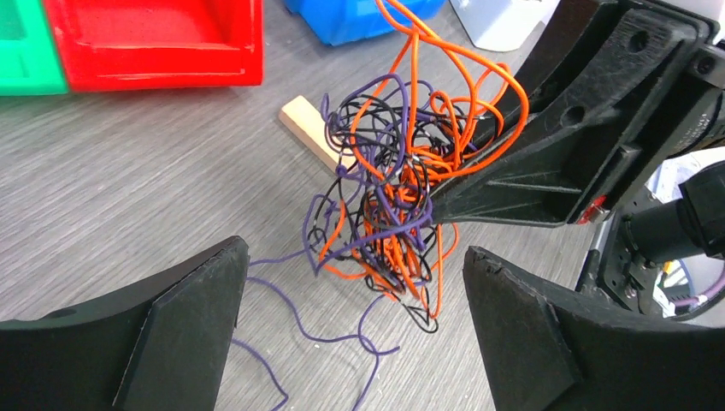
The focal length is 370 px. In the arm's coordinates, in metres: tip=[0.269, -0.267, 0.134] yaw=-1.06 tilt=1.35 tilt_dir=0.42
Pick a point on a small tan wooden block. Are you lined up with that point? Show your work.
Small tan wooden block: pixel (300, 117)
Spot straight below the gripper: (287, 308)
Gap right in the picture ≈ -0.007 m, ignoring height (the point only appears right of the landing spot because of the viewpoint)
Gap up in the picture ≈ 0.146 m
Picture right, in the arm's axes = (cos(yaw), sin(yaw)) = (cos(-1.06), sin(-1.06)) = (0.489, -0.872)
Picture up, in the arm's axes = (-sin(yaw), cos(yaw)) = (0.872, 0.489)
Move = gap right × picture right + gap up × picture up = -0.007 × (0.489, -0.872) + 0.146 × (0.872, 0.489) = (0.124, 0.077) m
Goal = tip + move = (0.269, -0.267) + (0.124, 0.077) = (0.393, -0.190) m
Length of the move = √(0.124² + 0.077²) = 0.146 m
Lined up (within 0.02 m)? 0.146 ≥ 0.02, so no
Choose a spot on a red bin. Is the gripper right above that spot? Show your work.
Red bin: pixel (134, 44)
Spot straight below the gripper: (287, 308)
Gap right in the picture ≈ -0.121 m
Gap up in the picture ≈ 0.142 m
Picture right, in the arm's axes = (cos(yaw), sin(yaw)) = (cos(-1.06), sin(-1.06)) = (0.489, -0.872)
Picture up, in the arm's axes = (-sin(yaw), cos(yaw)) = (0.872, 0.489)
Move = gap right × picture right + gap up × picture up = -0.121 × (0.489, -0.872) + 0.142 × (0.872, 0.489) = (0.065, 0.175) m
Goal = tip + move = (0.269, -0.267) + (0.065, 0.175) = (0.334, -0.092) m
Length of the move = √(0.065² + 0.175²) = 0.187 m
Lined up (within 0.02 m)? 0.187 ≥ 0.02, so no
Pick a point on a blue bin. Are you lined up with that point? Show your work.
Blue bin: pixel (343, 20)
Spot straight below the gripper: (287, 308)
Gap right in the picture ≈ 0.015 m
Gap up in the picture ≈ 0.229 m
Picture right, in the arm's axes = (cos(yaw), sin(yaw)) = (cos(-1.06), sin(-1.06)) = (0.489, -0.872)
Picture up, in the arm's axes = (-sin(yaw), cos(yaw)) = (0.872, 0.489)
Move = gap right × picture right + gap up × picture up = 0.015 × (0.489, -0.872) + 0.229 × (0.872, 0.489) = (0.207, 0.099) m
Goal = tip + move = (0.269, -0.267) + (0.207, 0.099) = (0.476, -0.168) m
Length of the move = √(0.207² + 0.099²) = 0.229 m
Lined up (within 0.02 m)? 0.229 ≥ 0.02, so no
